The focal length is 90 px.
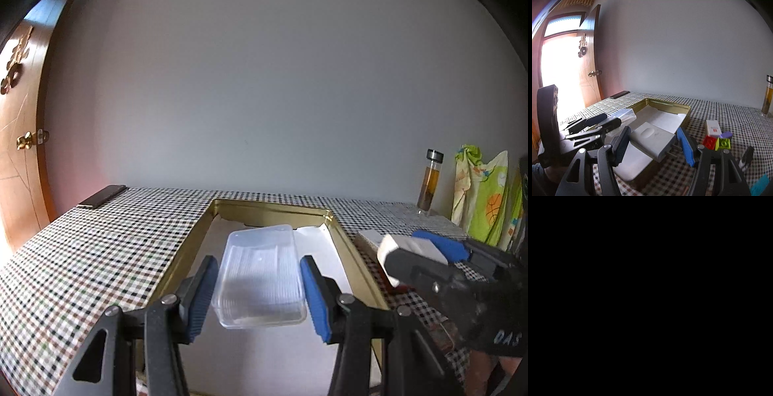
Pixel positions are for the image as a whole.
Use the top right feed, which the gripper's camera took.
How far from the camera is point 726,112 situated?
29.7cm

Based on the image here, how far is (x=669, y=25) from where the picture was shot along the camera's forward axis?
14.88 inches

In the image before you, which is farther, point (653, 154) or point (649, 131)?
point (649, 131)

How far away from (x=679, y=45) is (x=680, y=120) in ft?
1.270

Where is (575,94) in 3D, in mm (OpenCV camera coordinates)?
(-1195, -139, 1039)

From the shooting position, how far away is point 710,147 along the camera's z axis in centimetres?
15.1

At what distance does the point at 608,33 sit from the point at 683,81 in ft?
2.797

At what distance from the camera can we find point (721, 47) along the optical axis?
0.960ft

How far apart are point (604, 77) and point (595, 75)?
12.7 cm

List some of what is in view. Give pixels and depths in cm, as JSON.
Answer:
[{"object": "door", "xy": [589, 63], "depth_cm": 75.4}]

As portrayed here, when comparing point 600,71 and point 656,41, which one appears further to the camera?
point 600,71

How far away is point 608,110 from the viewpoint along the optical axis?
1.342 feet

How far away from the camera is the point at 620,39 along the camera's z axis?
0.597 meters

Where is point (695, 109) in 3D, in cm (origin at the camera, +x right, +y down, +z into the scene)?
(17.6, 2.5, 35.6)

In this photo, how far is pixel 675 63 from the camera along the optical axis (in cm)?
46.5

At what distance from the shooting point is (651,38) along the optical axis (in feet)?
1.549

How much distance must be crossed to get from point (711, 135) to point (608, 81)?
38.01 inches

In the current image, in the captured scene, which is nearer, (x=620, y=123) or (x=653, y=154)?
(x=653, y=154)
